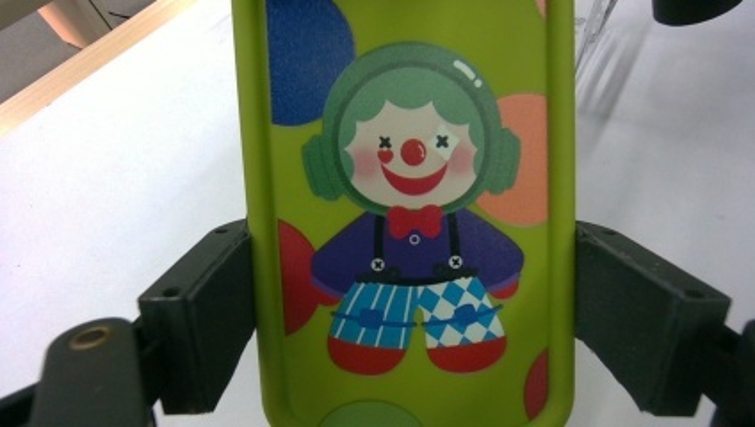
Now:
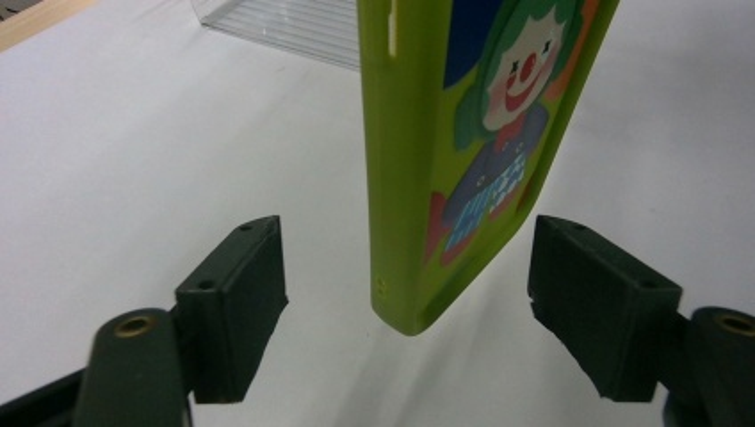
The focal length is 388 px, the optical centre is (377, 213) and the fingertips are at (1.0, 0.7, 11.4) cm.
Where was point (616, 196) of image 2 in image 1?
[679, 201]
